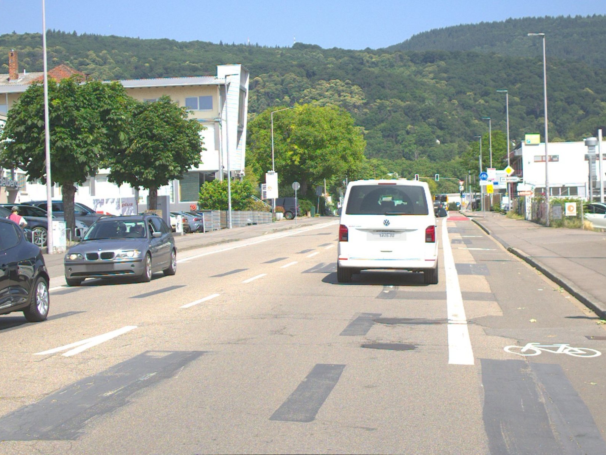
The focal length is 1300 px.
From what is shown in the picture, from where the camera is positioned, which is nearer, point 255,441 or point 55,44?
point 255,441

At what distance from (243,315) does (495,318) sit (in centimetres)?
347

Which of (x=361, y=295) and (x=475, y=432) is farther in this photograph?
(x=361, y=295)

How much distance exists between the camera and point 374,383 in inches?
448

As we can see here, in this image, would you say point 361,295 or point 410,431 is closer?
point 410,431

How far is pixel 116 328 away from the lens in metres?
15.9

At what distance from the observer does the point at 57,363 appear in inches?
496

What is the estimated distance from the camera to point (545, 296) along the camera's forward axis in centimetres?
2154

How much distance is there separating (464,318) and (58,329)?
5.54 metres

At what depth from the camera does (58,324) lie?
16.7 meters

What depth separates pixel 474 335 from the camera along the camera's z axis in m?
15.4

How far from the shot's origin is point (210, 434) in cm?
880

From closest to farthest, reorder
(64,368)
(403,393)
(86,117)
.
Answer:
(403,393) → (64,368) → (86,117)

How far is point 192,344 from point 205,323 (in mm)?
2499

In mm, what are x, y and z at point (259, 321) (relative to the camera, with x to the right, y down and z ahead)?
(-565, 1214, 16833)

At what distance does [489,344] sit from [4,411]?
6541mm

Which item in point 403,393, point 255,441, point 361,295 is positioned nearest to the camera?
point 255,441

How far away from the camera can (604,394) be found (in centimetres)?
1105

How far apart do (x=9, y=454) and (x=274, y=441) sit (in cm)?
172

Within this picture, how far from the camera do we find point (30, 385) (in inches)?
433

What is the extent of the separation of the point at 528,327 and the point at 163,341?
196 inches

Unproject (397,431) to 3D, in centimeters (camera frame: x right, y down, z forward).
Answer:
(66, 141, 906)

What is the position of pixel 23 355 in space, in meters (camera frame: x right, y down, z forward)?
(-2.85, 1.29, 13.21)
